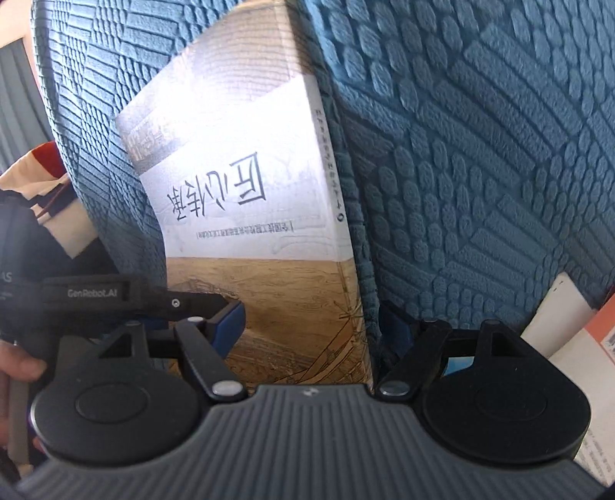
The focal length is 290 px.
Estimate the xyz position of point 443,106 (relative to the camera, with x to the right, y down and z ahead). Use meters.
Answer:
(0.057, -0.059, 0.104)

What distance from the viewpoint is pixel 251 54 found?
108mm

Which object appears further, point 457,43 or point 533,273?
point 533,273

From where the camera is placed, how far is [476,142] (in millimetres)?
110

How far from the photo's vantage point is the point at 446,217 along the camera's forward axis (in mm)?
132

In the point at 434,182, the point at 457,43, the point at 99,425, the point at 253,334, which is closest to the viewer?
the point at 99,425

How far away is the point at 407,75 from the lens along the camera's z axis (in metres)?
0.100

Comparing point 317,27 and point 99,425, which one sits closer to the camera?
point 99,425

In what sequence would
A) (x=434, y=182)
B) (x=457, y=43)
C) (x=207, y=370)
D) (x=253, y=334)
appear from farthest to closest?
(x=253, y=334) → (x=434, y=182) → (x=457, y=43) → (x=207, y=370)

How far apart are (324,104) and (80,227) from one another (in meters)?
0.404

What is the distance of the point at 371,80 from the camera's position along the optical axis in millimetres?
105

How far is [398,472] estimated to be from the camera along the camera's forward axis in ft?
0.116

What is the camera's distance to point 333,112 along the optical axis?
0.114 metres

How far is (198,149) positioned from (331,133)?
72mm

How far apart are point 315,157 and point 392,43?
0.061 m

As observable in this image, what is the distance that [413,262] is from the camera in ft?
0.486

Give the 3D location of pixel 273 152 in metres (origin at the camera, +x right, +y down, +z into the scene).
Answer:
(-0.016, -0.038, 0.116)

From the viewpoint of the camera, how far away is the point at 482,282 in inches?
5.82

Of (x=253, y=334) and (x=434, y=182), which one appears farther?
(x=253, y=334)

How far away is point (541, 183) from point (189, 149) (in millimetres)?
190

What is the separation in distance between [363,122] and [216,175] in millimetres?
78

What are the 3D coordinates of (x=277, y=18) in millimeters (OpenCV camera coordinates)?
(-15, -99, 97)

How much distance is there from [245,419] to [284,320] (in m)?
0.095
